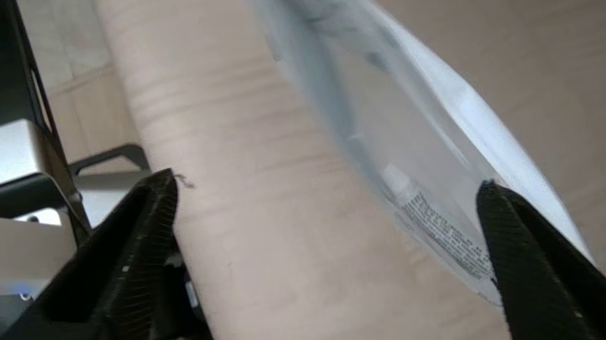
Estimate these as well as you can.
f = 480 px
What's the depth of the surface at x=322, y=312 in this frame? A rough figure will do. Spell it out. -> twenty-eight centimetres
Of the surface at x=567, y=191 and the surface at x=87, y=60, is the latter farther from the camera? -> yep
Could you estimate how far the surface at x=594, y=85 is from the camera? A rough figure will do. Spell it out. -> thirty-one centimetres
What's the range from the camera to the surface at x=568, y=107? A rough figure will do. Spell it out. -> thirty centimetres
